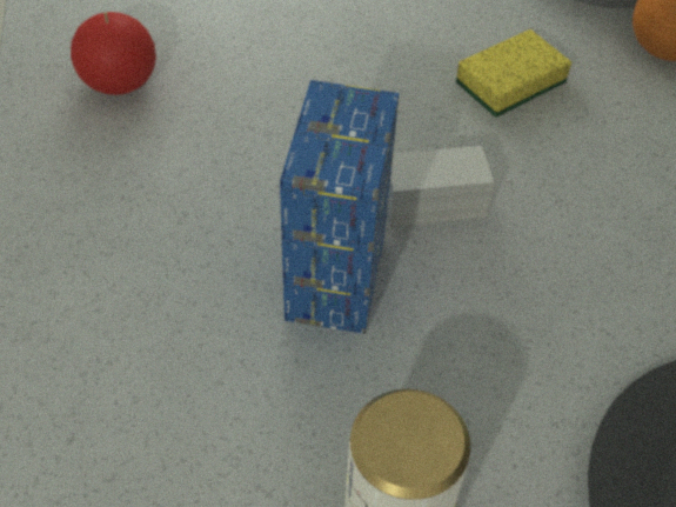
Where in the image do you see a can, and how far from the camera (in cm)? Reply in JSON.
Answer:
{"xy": [403, 480], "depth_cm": 48.7}

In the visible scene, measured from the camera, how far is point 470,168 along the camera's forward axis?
738 mm

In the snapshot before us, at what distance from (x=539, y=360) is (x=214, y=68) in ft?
1.339

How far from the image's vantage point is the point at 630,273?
2.400 feet

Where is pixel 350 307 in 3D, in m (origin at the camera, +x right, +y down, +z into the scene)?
(0.009, 0.039, 0.666)

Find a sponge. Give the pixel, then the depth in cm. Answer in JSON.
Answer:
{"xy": [513, 72], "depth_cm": 83.9}

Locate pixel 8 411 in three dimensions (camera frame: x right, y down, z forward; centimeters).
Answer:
(-22.4, 10.7, 64.4)

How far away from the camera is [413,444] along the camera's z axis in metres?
0.500

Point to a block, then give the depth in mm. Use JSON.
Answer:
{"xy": [439, 186], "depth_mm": 725}

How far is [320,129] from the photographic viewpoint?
0.603 metres

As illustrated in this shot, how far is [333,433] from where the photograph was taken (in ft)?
2.094

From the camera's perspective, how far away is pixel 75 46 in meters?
0.802

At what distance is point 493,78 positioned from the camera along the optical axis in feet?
2.734

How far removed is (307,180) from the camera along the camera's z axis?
22.63 inches
